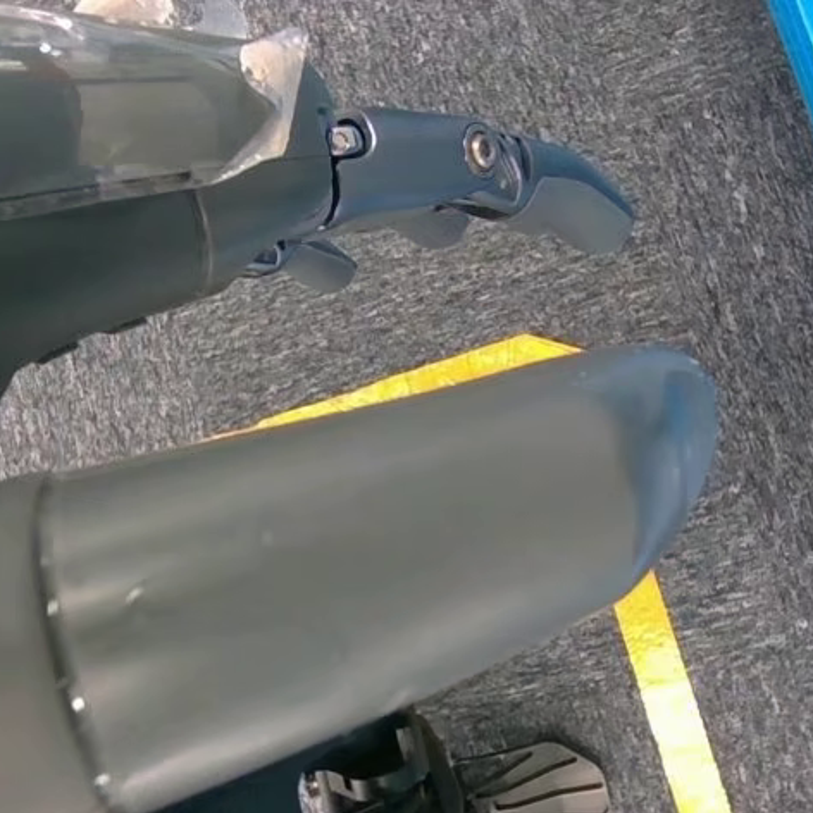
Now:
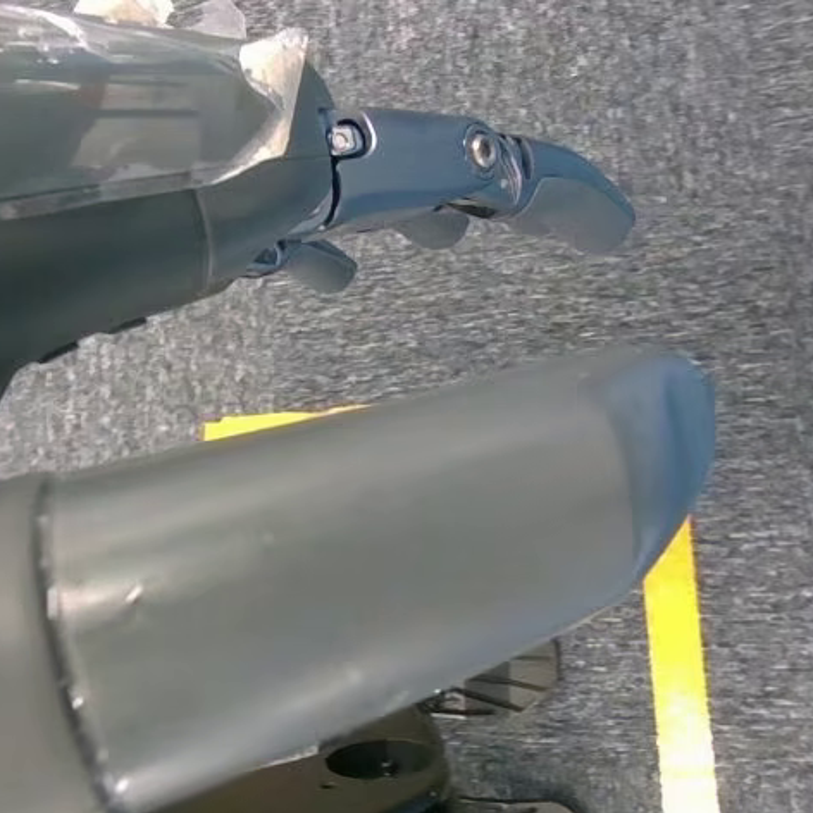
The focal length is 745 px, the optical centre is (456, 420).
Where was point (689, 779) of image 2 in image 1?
[667, 688]
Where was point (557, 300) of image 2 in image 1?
[448, 272]
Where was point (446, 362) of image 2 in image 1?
[358, 353]
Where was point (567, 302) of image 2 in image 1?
[458, 272]
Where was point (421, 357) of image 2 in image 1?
[333, 354]
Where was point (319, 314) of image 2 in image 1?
[229, 334]
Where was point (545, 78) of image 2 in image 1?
[392, 70]
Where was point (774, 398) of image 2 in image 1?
[663, 319]
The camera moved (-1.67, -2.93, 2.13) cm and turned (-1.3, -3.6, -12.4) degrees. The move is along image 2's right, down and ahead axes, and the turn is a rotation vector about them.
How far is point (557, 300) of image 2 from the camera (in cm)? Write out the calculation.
Same point in image 1: (448, 272)
Lens distortion: small
With the camera's turn undone = (448, 272) rotated by (1.3, 3.6, 12.4) degrees = (529, 261)
Shift in y = 261 - 300 = -39 px
Pixels from centre = 261 - 420 = -159 px
Depth = (focal length * move down - pixels from centre * move ahead) / shift = (745 * (-2.93) - (-159) * 2.13) / (-39) = (-2182.85 - (-338.67)) / (-39) = -1844.18 / (-39) = 47.3 cm
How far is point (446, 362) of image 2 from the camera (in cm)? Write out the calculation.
Same point in image 1: (358, 353)
Lens distortion: small
With the camera's turn undone = (358, 353) rotated by (1.3, 3.6, 12.4) degrees = (423, 322)
Shift in y = 322 - 362 = -40 px
Pixels from centre = 322 - 420 = -98 px
Depth = (focal length * move down - pixels from centre * move ahead) / shift = (745 * (-2.93) - (-98) * 2.13) / (-40) = (-2182.85 - (-208.74)) / (-40) = -1974.11 / (-40) = 49.4 cm
